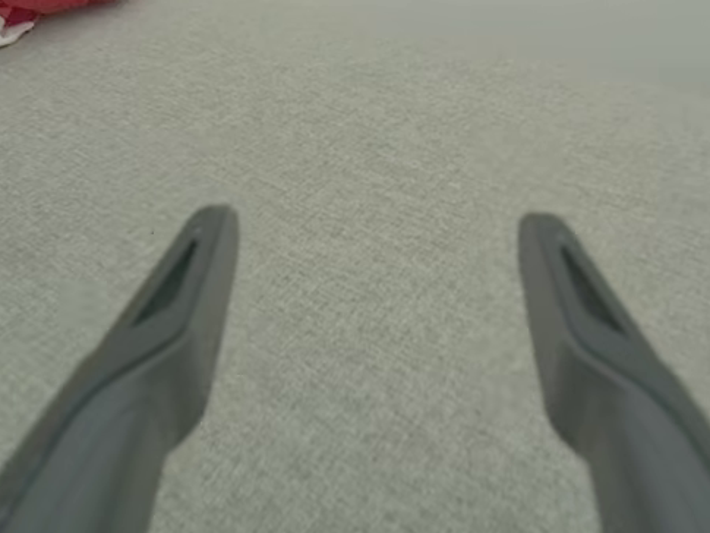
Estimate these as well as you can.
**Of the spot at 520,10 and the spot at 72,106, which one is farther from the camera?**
The spot at 520,10

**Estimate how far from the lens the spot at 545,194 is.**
~24.8 cm

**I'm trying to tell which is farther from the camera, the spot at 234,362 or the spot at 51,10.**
The spot at 51,10

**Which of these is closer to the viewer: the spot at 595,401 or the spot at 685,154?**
The spot at 595,401

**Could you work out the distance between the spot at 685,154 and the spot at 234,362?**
~19.1 cm

